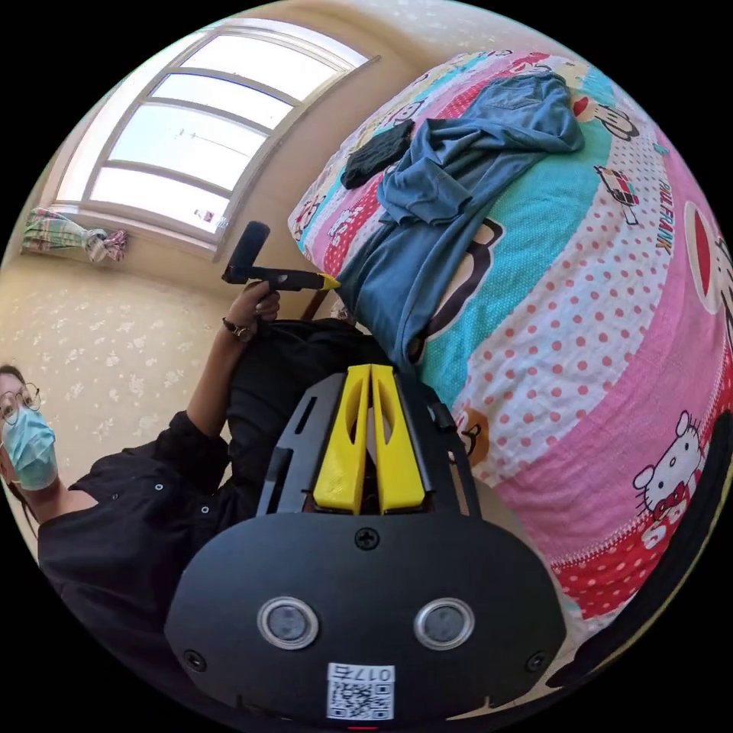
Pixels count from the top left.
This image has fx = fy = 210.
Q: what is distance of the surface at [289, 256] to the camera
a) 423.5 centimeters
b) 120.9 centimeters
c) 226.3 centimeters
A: b
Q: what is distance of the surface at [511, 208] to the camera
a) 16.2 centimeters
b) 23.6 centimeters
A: a
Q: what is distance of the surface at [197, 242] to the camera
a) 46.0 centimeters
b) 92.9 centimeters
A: b
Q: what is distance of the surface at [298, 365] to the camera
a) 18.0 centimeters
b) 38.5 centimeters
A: b
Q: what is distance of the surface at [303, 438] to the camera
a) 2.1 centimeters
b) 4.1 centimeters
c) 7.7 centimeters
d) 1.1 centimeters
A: c
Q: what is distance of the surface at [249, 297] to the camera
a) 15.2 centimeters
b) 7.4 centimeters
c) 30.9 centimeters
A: c
